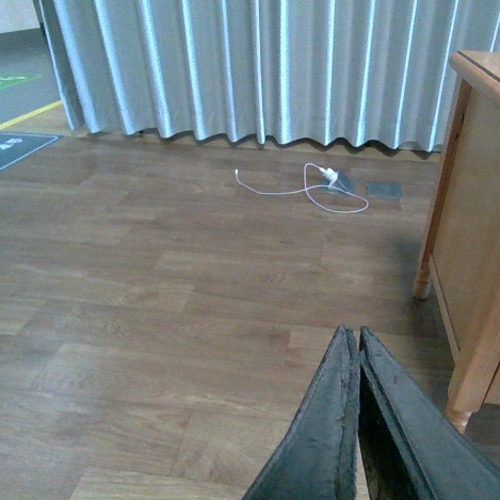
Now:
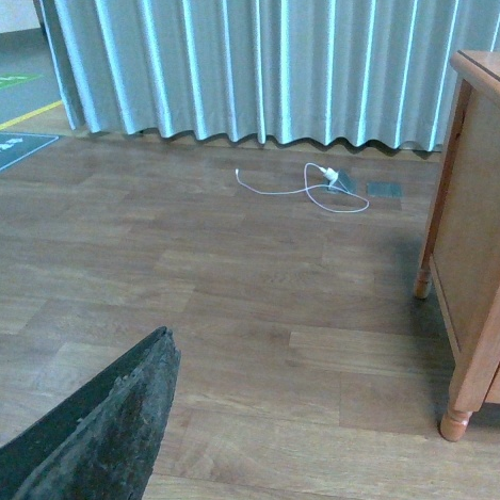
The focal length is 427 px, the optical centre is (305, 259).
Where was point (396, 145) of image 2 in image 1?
[395, 145]
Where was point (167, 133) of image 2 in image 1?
[167, 134]
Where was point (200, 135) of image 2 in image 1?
[200, 136]
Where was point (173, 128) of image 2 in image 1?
[172, 128]
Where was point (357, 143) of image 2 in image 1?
[357, 143]
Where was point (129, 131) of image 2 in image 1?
[128, 131]
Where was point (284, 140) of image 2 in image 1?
[283, 140]
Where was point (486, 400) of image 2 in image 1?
[485, 400]
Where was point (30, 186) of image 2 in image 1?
[29, 186]
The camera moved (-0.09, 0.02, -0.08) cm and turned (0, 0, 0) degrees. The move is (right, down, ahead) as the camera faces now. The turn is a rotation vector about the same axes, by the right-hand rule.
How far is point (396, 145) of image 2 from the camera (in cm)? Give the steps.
Same point in image 1: (395, 145)
Lens distortion: small
Corrected for the turn = (395, 145) rotated by (0, 0, 0) degrees = (395, 145)
Disparity in x = 395 - 396 = -1 px, too small to triangulate
Estimated depth: about 173.7 cm
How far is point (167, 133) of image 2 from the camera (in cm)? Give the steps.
Same point in image 1: (167, 134)
Lens distortion: small
Corrected for the turn = (167, 134) rotated by (0, 0, 0) degrees = (167, 134)
Disparity in y = 134 - 133 = 1 px, too small to triangulate
Estimated depth: about 173.7 cm
